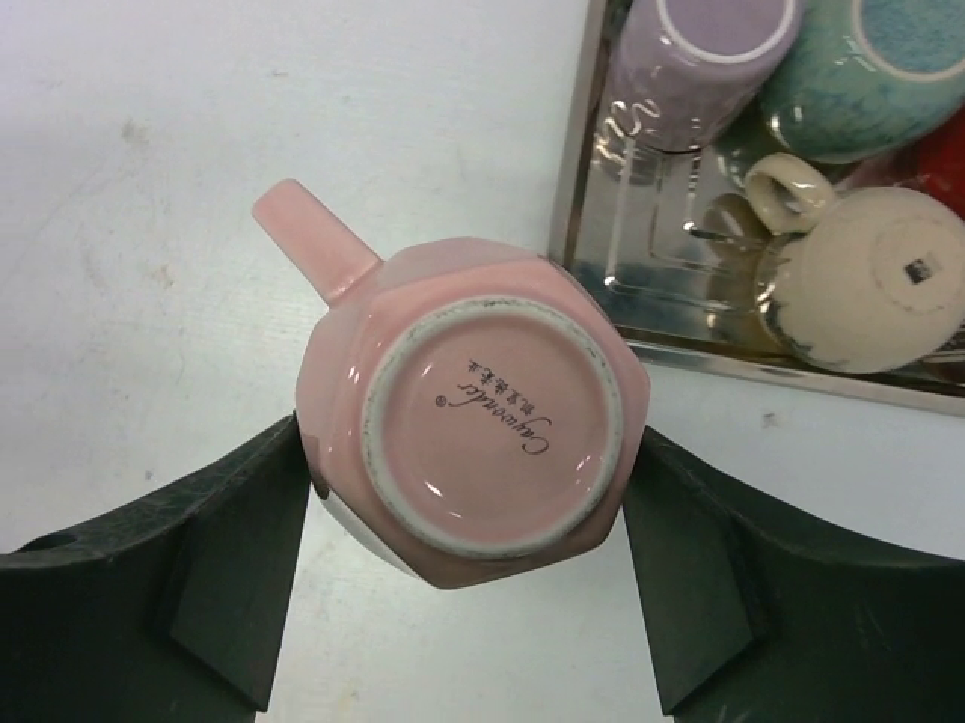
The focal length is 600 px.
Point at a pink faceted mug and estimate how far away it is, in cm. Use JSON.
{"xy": [475, 414], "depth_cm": 10.8}
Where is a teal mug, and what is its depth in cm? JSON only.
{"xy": [890, 62], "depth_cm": 29.7}
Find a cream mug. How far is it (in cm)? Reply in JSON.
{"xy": [875, 277], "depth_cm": 28.7}
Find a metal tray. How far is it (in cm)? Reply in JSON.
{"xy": [641, 294], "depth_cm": 37.8}
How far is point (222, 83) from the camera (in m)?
0.386
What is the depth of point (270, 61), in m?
0.387
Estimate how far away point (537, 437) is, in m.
0.110
